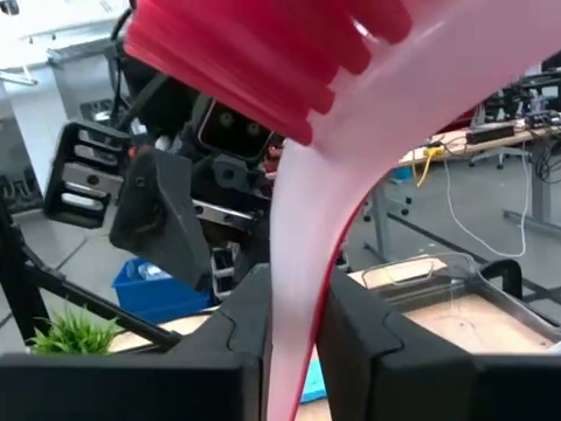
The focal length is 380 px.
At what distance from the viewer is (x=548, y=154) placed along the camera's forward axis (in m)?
2.618

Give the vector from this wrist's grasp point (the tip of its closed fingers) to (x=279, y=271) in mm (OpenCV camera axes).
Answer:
(-2, -4, -18)

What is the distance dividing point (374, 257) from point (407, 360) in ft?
9.590

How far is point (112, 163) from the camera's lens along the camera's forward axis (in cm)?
20.1

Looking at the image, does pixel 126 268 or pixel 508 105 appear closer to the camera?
pixel 126 268

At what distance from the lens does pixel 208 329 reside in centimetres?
6.5

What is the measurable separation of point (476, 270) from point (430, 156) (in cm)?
174.5

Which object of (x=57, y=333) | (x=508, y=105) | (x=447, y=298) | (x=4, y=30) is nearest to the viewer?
(x=57, y=333)

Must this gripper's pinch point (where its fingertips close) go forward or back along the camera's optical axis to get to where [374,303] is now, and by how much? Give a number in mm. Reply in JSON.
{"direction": "back", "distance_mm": 31}

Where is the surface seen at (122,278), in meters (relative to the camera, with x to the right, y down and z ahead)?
(-0.996, 0.429, 2.282)

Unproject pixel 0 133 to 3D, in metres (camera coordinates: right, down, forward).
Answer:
(-3.864, -1.059, 4.846)

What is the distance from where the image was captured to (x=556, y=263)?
94.56 inches

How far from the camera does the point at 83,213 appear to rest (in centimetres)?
20.5

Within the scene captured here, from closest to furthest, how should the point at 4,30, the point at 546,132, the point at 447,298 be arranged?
1. the point at 447,298
2. the point at 546,132
3. the point at 4,30

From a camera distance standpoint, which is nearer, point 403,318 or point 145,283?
point 403,318

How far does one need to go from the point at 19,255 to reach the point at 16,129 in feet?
18.378

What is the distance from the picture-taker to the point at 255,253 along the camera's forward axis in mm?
233

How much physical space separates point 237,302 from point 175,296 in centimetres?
221.9

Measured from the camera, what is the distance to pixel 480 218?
3265 mm

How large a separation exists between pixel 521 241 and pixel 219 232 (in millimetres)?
3066

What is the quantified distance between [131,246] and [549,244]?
3080mm

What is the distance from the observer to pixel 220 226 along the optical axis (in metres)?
0.234

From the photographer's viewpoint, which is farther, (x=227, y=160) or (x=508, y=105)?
(x=508, y=105)

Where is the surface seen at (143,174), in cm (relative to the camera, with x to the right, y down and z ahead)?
(-7.1, -1.9, 19.0)

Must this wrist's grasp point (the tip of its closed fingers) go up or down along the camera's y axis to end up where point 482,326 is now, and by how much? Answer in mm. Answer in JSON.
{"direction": "down", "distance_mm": 160}

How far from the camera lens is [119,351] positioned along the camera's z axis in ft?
2.182

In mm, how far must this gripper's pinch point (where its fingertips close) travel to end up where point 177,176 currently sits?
107
